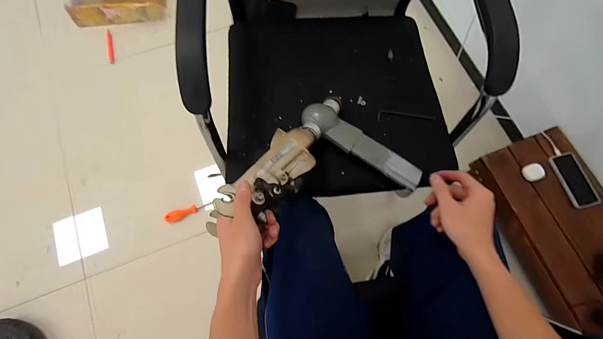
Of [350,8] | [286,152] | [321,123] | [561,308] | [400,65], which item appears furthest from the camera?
[350,8]

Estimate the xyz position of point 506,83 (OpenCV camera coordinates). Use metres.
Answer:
(0.338, -0.142, 0.476)

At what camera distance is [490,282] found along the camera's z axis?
0.364m

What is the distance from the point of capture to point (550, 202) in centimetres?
85.8

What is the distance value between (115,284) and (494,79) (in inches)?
45.39

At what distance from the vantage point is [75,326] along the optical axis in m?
0.897

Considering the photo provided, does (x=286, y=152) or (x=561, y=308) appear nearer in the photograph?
(x=286, y=152)

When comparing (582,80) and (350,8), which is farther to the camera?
(350,8)

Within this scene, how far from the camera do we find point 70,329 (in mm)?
897

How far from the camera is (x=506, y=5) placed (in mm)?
457

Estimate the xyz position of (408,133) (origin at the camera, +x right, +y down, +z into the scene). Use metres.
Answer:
(0.225, -0.076, 0.610)

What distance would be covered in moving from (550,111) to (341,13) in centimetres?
86.4

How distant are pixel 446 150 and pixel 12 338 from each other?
4.249 feet

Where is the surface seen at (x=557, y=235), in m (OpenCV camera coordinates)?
(0.742, 0.191, 0.837)

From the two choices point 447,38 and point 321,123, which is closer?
point 321,123

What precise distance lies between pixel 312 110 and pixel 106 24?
45.93 inches

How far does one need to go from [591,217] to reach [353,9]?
112.1 centimetres

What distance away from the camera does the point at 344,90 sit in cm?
64.7

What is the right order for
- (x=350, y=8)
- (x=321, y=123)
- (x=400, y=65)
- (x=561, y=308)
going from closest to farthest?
1. (x=321, y=123)
2. (x=400, y=65)
3. (x=561, y=308)
4. (x=350, y=8)

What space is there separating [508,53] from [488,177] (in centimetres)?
54.2

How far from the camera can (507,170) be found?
89.3cm

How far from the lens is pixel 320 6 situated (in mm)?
1285

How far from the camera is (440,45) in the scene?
119.5 cm
